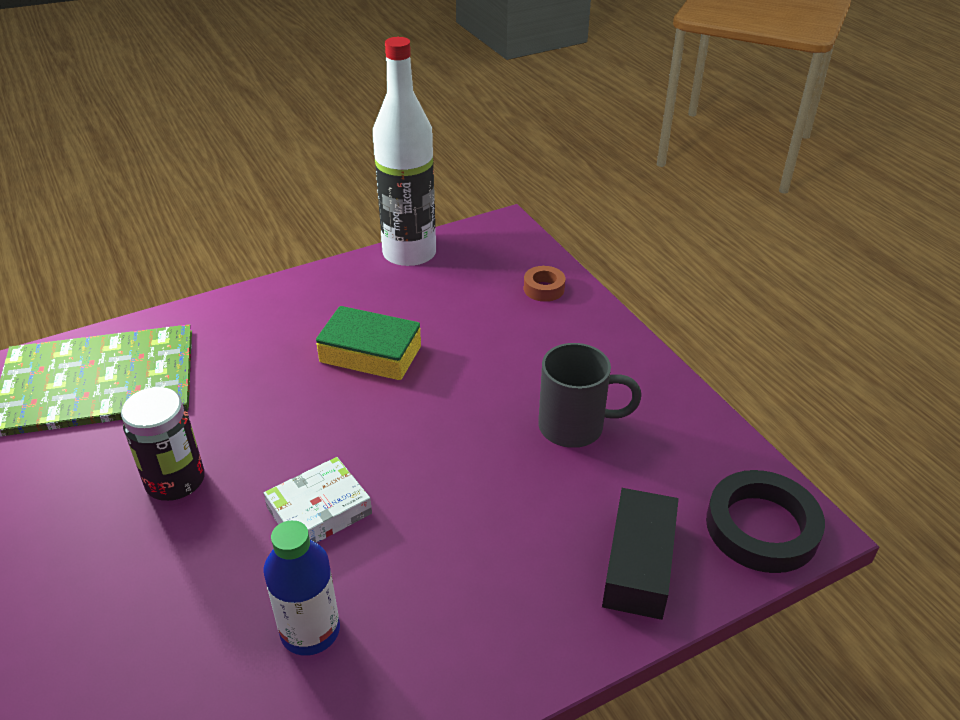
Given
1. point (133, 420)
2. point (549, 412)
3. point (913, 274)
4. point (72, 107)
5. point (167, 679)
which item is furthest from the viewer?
point (72, 107)

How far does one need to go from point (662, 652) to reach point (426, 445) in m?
0.338

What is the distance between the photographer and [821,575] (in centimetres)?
88.2

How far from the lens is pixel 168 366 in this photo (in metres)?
1.090

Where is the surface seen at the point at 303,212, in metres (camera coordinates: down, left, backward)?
(-0.428, 0.512, -2.651)

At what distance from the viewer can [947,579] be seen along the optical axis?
170.1 centimetres

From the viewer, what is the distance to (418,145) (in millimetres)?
1152

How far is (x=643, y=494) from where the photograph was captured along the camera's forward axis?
90.6 centimetres

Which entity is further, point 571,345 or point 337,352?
point 337,352

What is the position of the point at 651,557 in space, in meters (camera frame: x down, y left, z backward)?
(0.184, -0.159, -0.848)

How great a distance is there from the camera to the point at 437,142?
2.972 m

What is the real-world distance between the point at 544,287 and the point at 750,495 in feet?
1.293

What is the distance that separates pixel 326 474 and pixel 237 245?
1717mm

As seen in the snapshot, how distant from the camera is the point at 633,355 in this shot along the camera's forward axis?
3.687 ft

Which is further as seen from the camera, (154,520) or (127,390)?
(127,390)

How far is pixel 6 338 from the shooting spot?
2.218 meters

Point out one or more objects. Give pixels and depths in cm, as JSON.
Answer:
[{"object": "mug", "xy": [578, 405], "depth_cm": 96.4}, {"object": "sponge", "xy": [369, 342], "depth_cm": 108.3}]

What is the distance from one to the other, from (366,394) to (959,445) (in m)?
1.471
